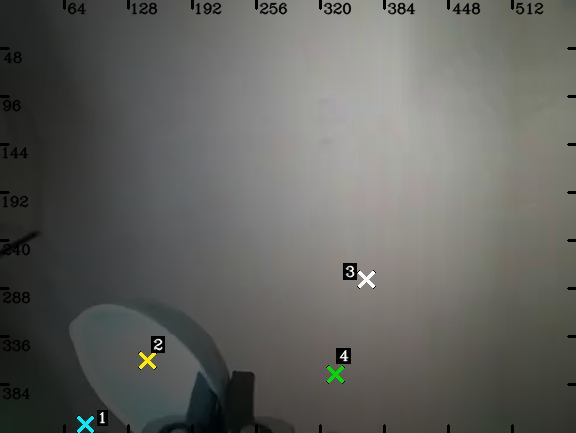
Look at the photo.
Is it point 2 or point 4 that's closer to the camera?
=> point 2
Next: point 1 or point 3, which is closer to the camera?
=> point 3
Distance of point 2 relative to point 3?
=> 0.236 m
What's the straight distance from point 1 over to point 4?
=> 0.313 m
